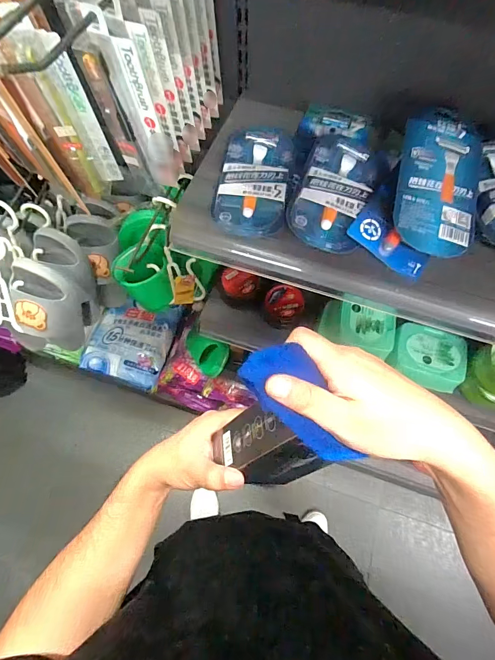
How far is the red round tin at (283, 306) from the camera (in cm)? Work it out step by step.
Endpoints: (284, 284), (284, 329)
Actual span ≈ 8.7 cm
Apparent span = 329 − 284 = 45 px
Focal length ≈ 340 px
Distance from the camera = focal length × actual span / apparent span = 340 × 8.7 / 45 = 65.7 cm
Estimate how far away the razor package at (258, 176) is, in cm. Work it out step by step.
Endpoints: (267, 129), (243, 237)
Actual span ≈ 14.5 cm
Apparent span = √((267 − 243)² + (237 − 129)²) = 111 px
Distance from the camera = focal length × actual span / apparent span = 340 × 14.5 / 111 = 44.4 cm
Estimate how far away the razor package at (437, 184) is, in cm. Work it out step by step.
Endpoints: (445, 110), (428, 256)
Actual span ≈ 17.3 cm
Apparent span = √((445 − 428)² + (256 − 110)²) = 147 px
Distance from the camera = focal length × actual span / apparent span = 340 × 17.3 / 147 = 40.0 cm
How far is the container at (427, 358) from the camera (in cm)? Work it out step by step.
Endpoints: (393, 347), (466, 370)
Actual span ≈ 13.9 cm
Apparent span = √((466 − 393)² + (370 − 347)²) = 77 px
Distance from the camera = focal length × actual span / apparent span = 340 × 13.9 / 77 = 61.4 cm
